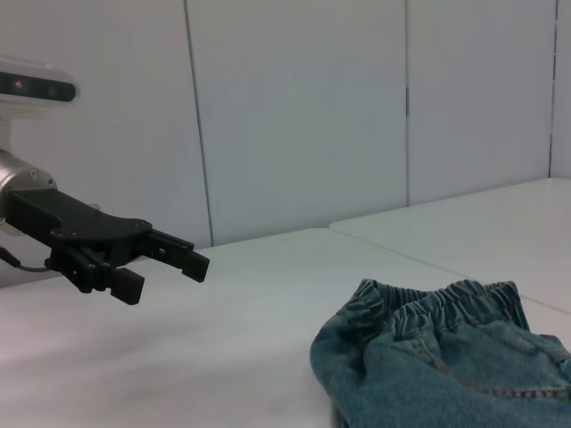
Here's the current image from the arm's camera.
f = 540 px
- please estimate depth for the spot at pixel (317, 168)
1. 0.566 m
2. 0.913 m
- 2
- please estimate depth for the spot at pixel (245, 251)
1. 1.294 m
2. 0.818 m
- 2
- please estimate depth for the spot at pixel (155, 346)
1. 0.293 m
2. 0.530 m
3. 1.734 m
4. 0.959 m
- 2
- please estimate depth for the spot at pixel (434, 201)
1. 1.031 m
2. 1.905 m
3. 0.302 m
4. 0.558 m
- 1
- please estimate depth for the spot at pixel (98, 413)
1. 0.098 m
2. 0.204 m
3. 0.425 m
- 3
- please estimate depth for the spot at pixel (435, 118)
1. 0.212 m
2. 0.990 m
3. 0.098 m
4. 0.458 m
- 2
